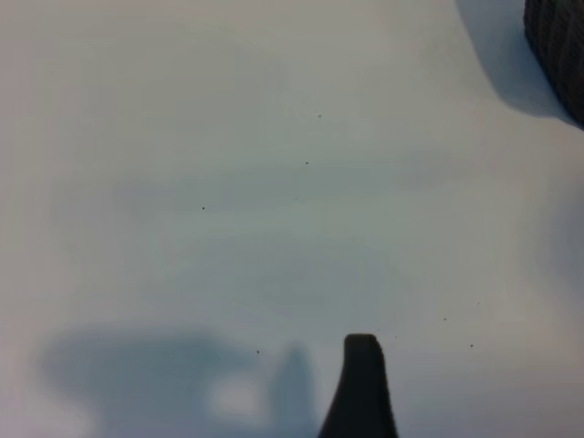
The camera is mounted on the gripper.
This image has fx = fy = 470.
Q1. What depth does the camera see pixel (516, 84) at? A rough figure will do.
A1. Maybe 39 cm.

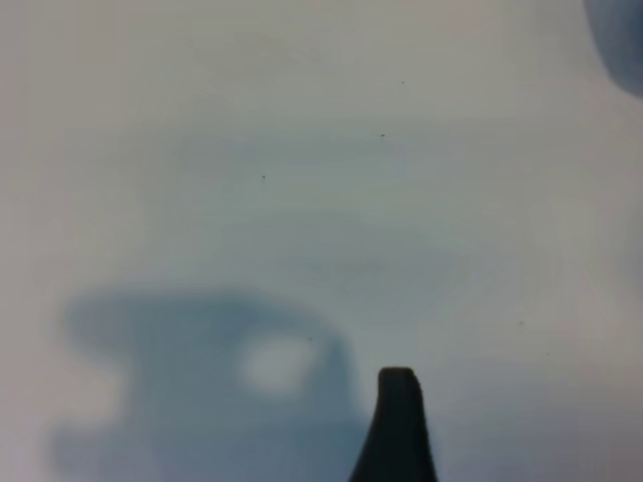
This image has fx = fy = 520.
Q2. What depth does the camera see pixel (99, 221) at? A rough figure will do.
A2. Maybe 31 cm.

